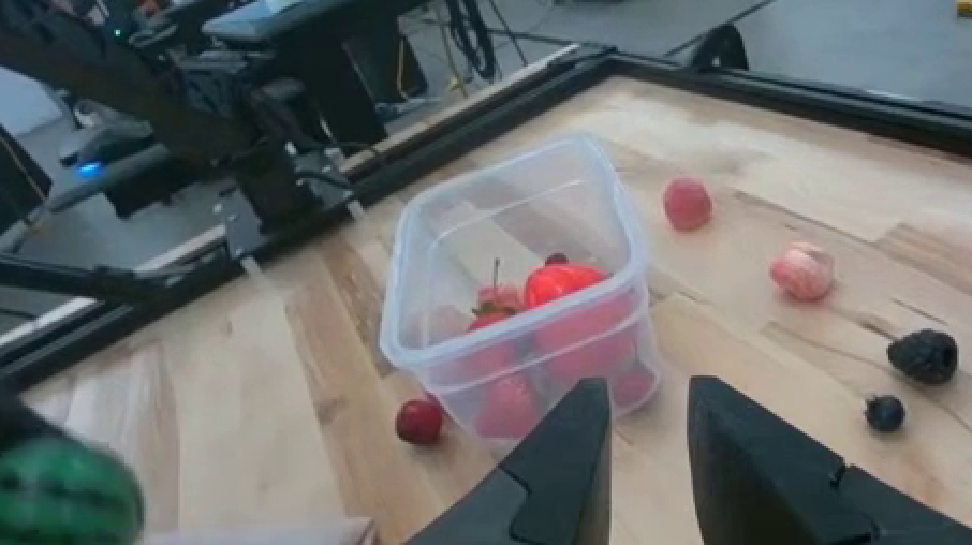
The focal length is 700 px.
### Is the dark berry at (925, 355) at a distance of less than 9 centimeters from the tips of the gripper fingers?
a: No b: Yes
a

### Looking at the gripper, is the strawberry at (509, 417) off to its left or its right?
a: right b: left
b

### Homework: in the wrist camera image, how far above or below the gripper axis is the strawberry at (509, 417)?
a: up 11.5 centimeters b: down 11.5 centimeters
b

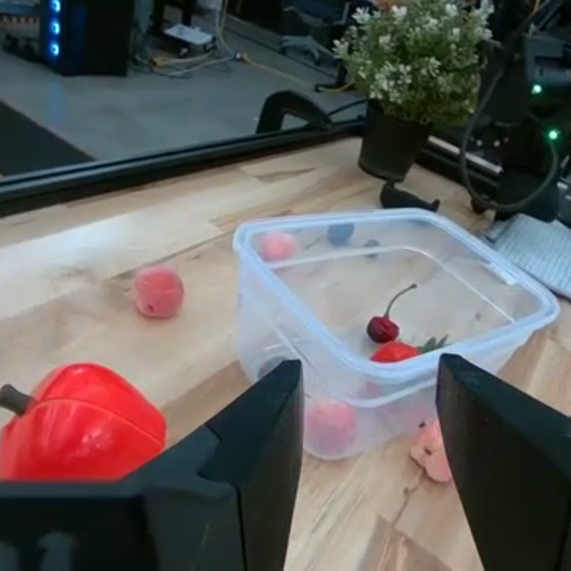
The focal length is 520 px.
### Is the red pepper at (84, 433) at a distance of less than 9 centimeters from the tips of the gripper fingers?
a: Yes b: No
b

### Looking at the gripper, is the pink berry at (159, 291) off to its left or its right?
a: left b: right
a

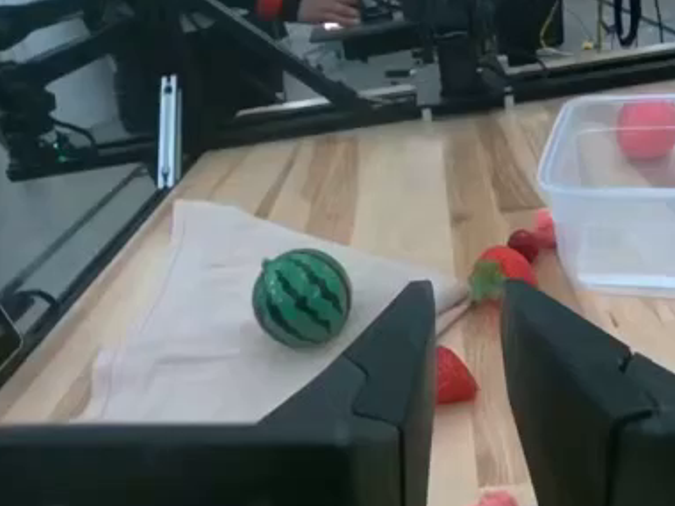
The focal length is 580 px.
### Is the red berry at (523, 240) at a distance of less than 80 centimeters from the tips of the gripper fingers?
a: Yes b: No
a

### Looking at the gripper, is the green striped ball off to its left or its right?
a: left b: right
a

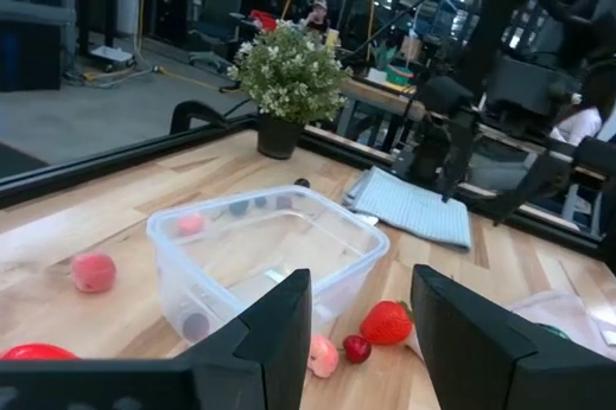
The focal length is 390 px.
### Is the pink berry at (95, 271) at a distance of less than 11 centimeters from the tips of the gripper fingers?
a: Yes b: No
b

